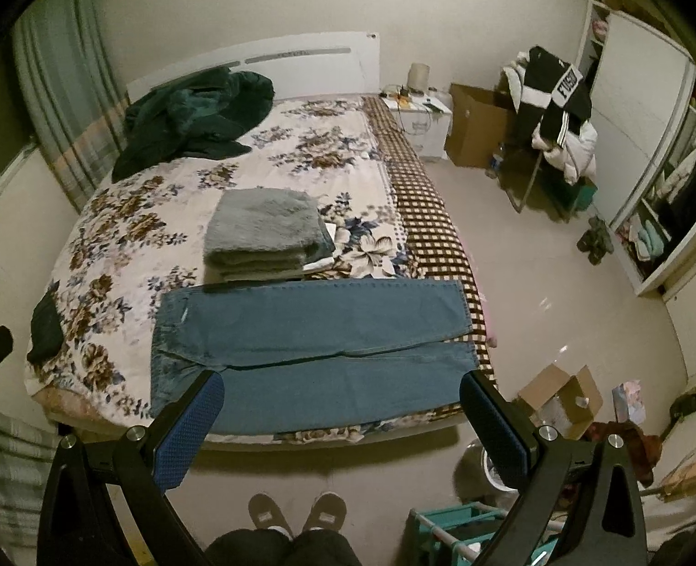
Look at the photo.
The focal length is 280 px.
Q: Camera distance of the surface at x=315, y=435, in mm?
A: 669 mm
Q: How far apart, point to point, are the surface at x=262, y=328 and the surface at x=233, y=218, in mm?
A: 352 mm
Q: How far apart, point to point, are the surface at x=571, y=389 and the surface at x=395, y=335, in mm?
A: 1201 mm
